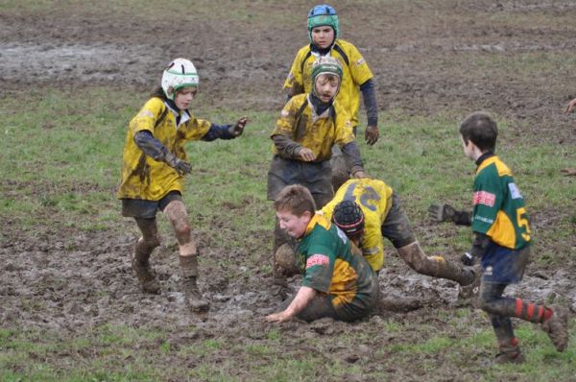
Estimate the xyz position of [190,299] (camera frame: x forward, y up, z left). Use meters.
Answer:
(17.83, -0.89, 0.80)

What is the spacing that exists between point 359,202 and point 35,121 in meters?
16.7

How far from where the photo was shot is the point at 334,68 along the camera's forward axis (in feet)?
59.4

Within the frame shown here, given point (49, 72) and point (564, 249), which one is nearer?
point (564, 249)

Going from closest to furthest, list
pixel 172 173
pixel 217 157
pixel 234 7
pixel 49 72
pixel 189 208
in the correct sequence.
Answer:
pixel 172 173
pixel 189 208
pixel 217 157
pixel 49 72
pixel 234 7

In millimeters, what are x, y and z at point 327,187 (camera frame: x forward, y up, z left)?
(19187, 30, -351)

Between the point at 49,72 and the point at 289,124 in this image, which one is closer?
the point at 289,124

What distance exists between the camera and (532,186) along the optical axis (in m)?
25.5

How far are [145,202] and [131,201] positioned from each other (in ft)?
0.52

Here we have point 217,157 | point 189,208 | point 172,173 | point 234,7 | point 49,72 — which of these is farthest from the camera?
point 234,7

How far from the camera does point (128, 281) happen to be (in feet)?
65.1

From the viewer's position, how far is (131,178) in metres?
18.3

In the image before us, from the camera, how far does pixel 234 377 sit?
1422 centimetres

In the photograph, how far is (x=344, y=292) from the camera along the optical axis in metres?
16.4

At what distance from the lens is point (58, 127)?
106 ft

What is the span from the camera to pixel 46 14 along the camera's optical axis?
51.5 meters

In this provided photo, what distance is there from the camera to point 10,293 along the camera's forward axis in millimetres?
18812

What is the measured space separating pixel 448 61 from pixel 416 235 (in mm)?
19701

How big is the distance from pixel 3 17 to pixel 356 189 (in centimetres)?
3501

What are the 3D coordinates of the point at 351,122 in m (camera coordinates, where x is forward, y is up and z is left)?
(20.22, 0.64, -0.59)

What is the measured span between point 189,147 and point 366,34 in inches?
701

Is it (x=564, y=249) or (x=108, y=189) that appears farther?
(x=108, y=189)

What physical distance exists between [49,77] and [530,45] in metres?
10.4
